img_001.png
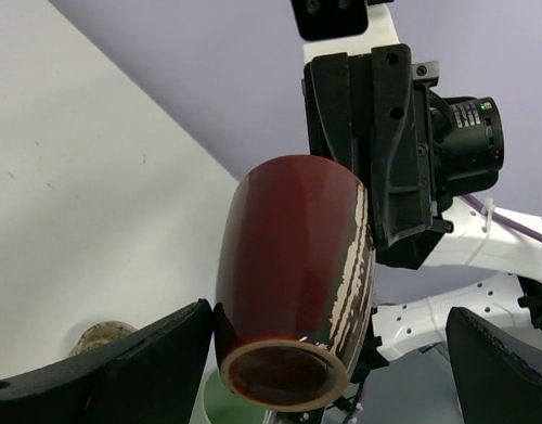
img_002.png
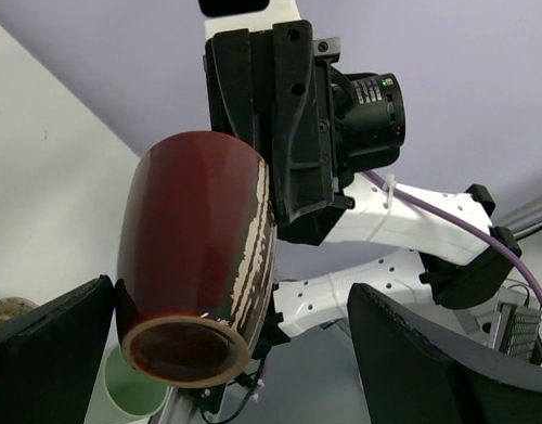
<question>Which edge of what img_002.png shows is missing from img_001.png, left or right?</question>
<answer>right</answer>
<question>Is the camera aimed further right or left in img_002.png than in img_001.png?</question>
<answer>right</answer>
